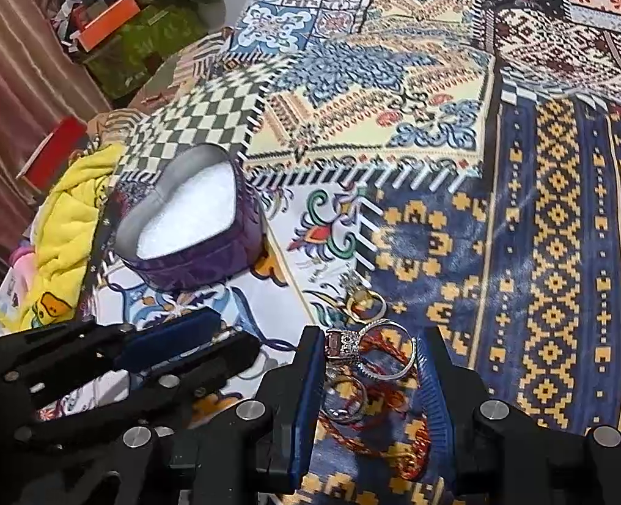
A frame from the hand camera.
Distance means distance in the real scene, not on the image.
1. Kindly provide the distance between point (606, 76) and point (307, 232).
40.3 cm.
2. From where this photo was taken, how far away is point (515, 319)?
15.6 cm.
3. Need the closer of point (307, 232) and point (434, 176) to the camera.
Point (434, 176).
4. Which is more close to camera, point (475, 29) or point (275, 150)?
Point (275, 150).
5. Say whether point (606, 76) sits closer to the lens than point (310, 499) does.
No.
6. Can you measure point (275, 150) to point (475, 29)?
37.8 cm.
